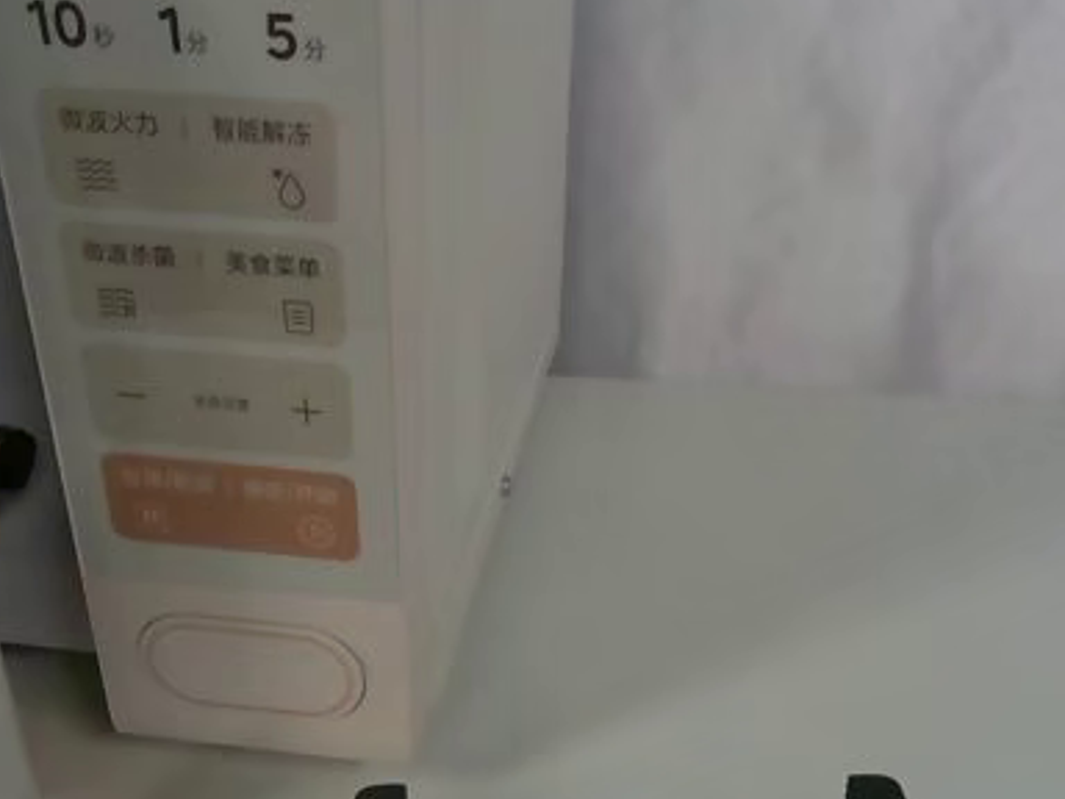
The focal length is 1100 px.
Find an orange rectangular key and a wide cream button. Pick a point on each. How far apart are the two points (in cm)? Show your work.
Orange rectangular key: pixel (234, 506), depth ≈ 24.4 cm
Wide cream button: pixel (250, 678), depth ≈ 26.9 cm
Difference across the image ≈ 4.4 cm
Depth difference = 26.9 - 24.4 = 2.5 cm
Distance = √(difference across the image² + depth difference²) = √(4.4² + 2.5²) = 5.1 cm
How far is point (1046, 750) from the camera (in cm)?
31.6
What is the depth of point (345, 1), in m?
0.191
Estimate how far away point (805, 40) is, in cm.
51.8
